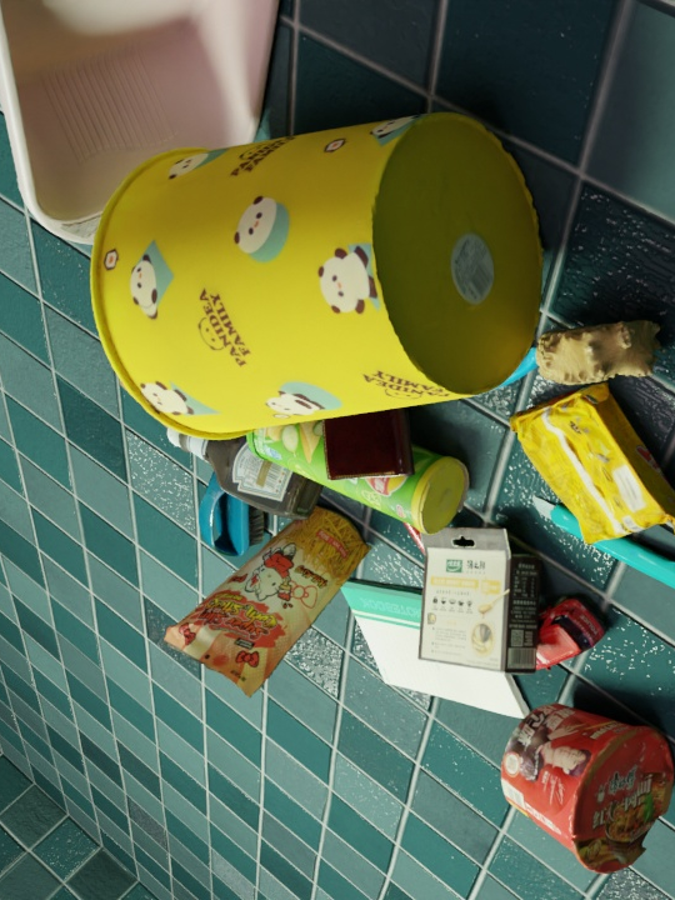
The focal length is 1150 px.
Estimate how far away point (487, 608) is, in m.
1.014
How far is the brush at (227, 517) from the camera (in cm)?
127.6
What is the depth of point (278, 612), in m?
1.135
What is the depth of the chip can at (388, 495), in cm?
105.7
